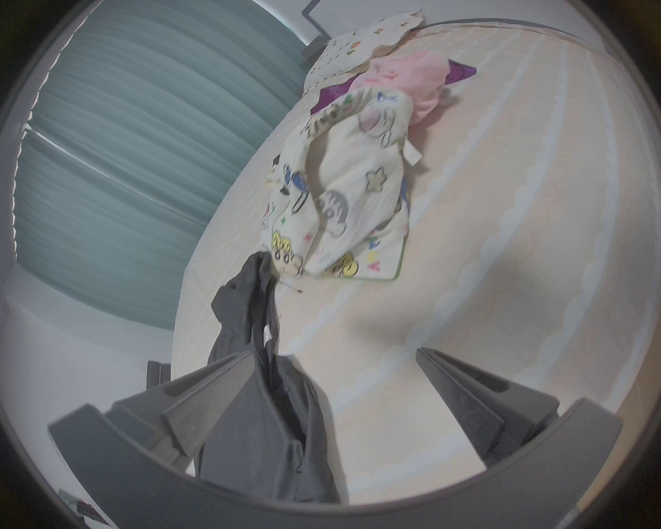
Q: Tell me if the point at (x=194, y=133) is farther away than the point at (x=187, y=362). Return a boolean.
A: true
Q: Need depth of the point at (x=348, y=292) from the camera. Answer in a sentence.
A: Along the camera's viewing axis, the point at (x=348, y=292) is 0.176 metres out.
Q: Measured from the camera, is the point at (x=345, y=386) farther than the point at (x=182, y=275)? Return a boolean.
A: false
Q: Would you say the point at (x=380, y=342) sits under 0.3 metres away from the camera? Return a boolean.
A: true
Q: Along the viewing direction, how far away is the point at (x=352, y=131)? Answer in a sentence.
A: The point at (x=352, y=131) sits 0.120 metres from the camera.
